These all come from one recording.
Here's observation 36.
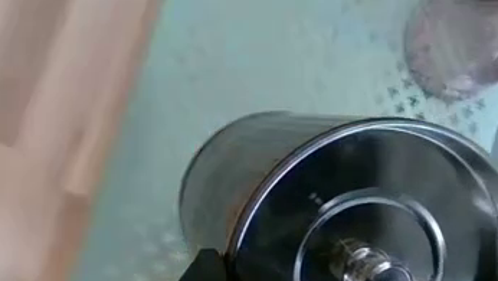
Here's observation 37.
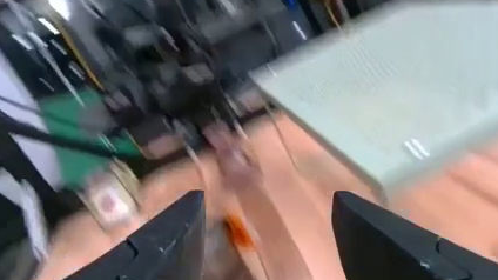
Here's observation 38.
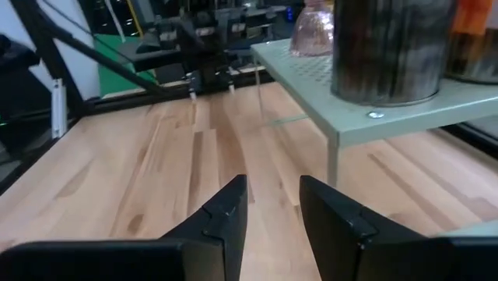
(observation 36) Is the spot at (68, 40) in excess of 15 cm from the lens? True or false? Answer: True.
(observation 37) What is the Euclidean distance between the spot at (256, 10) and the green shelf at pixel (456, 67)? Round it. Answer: 234 cm.
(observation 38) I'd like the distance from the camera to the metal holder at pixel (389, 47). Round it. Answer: 15 cm.
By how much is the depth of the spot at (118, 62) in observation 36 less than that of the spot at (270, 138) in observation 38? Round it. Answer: 8 cm.
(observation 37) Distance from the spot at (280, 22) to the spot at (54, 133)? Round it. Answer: 201 cm.
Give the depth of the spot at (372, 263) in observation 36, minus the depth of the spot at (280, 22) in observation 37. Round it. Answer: -238 cm.
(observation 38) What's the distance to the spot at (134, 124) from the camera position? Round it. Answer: 60 cm.
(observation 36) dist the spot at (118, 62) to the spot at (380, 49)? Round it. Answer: 20 cm.
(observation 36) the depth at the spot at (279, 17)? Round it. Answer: 44 cm.
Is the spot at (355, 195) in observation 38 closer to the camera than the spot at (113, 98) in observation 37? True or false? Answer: True.
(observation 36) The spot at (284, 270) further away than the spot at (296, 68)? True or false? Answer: False.
